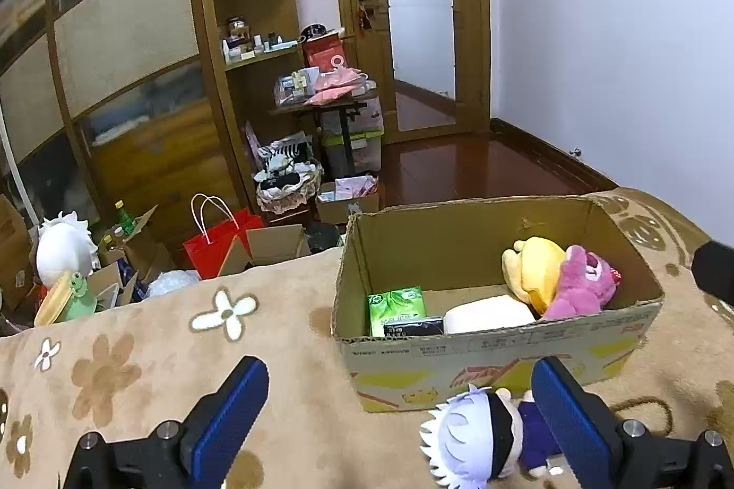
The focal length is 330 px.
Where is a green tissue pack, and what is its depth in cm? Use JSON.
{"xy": [403, 304], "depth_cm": 30.4}
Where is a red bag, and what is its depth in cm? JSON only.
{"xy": [208, 247], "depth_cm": 74.8}
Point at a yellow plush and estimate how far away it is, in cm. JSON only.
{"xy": [533, 266], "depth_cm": 26.9}
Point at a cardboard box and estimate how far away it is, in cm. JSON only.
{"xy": [445, 249], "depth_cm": 32.3}
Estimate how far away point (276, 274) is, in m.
0.410
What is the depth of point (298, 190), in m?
1.154
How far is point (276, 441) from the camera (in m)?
0.243
